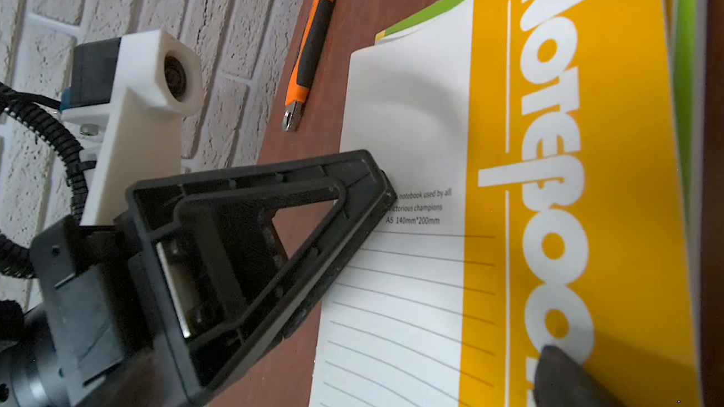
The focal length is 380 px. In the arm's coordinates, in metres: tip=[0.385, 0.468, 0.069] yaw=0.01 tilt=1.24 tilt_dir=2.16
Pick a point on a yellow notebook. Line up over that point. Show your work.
Yellow notebook: at (511, 103)
Spot straight below the gripper: (493, 367)
Gap right in the image ≈ 0.026 m
Gap up in the image ≈ 0.078 m
Image right, in the arm's axes = (cos(yaw), sin(yaw)) = (cos(0.01), sin(0.01)) = (1.000, 0.010)
Image up, in the arm's axes = (-sin(yaw), cos(yaw)) = (-0.010, 1.000)
Move = gap right · image right + gap up · image up = 0.026 · (1.000, 0.010) + 0.078 · (-0.010, 1.000) = (0.025, 0.078) m
Target = tip + move = (0.385, 0.468) + (0.025, 0.078) = (0.410, 0.546) m
Distance to move = √(0.025² + 0.078²) = 0.082 m
Lined up before the move (within 0.02 m)? 0.082 ≥ 0.02, so no
